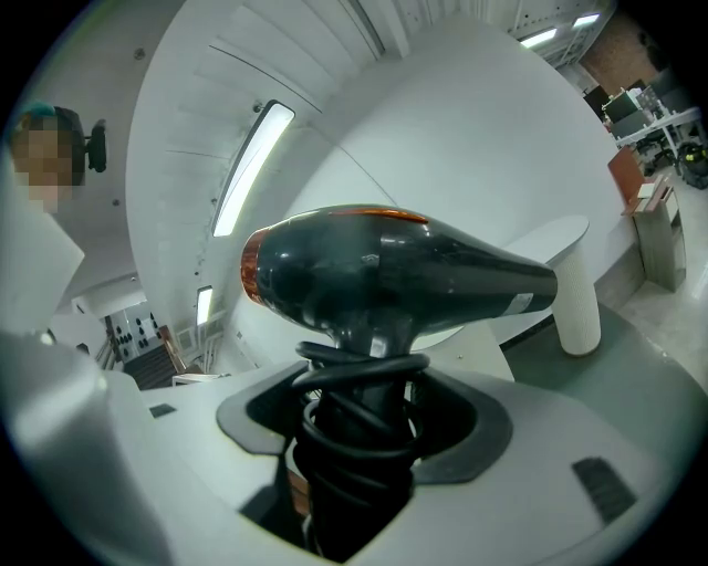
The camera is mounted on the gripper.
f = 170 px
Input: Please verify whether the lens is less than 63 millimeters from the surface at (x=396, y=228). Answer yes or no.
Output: no
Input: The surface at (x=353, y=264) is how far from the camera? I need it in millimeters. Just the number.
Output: 87
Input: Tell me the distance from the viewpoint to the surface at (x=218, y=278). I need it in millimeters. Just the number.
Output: 2109
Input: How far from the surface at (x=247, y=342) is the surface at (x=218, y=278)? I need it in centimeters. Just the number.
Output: 132.3
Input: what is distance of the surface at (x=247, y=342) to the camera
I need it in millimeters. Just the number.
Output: 2690
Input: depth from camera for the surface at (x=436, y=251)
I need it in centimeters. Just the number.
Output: 8.9
